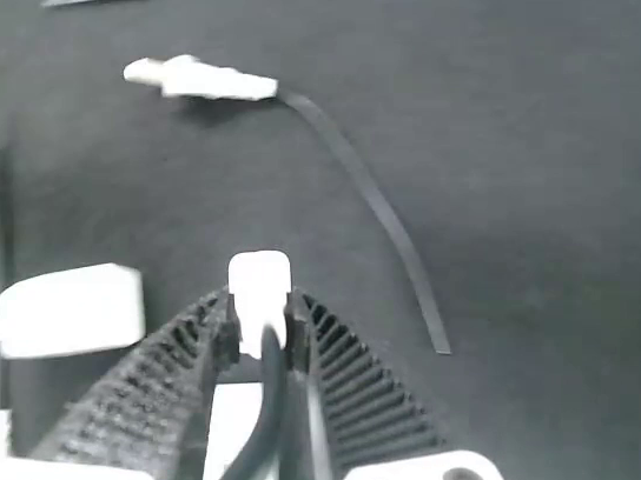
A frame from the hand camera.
**Question:** How far is the spot at pixel column 146, row 162 from me, looking through this camera? (Unit: centimeters)
**Answer:** 22.2

**Question:** Camera-to-spot at pixel column 390, row 110 range? (Unit: centimeters)
**Answer:** 21.7

**Question:** quick check: the white block socket seen at column 259, row 282 or the spot at pixel column 573, row 78 closer to cam?
**Answer:** white block socket seen at column 259, row 282

**Question:** Which is at a greater distance from the camera, the spot at pixel column 569, row 338 or the spot at pixel column 351, row 397?
**Answer:** spot at pixel column 569, row 338

